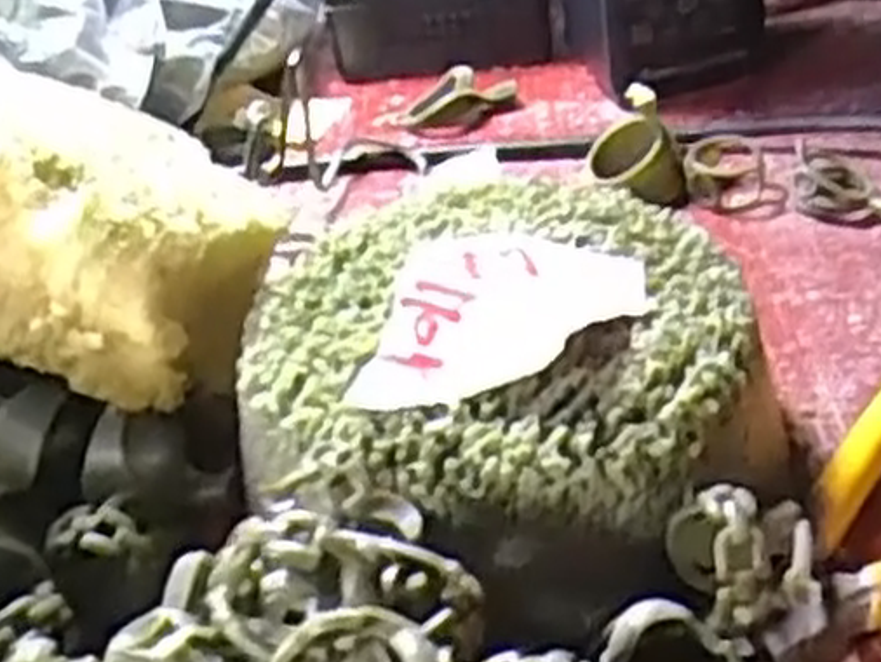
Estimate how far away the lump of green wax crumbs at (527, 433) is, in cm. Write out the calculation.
Opposite edges: (238, 359), (753, 356)
Real span ≈ 10.5 cm
Span in the image = √((753 - 238)² + (359 - 356)²) = 515 px
Focal length ≈ 1320 px
Depth = focal length × real span / span in the image = 1320 × 10.5 / 515 = 26.9 cm
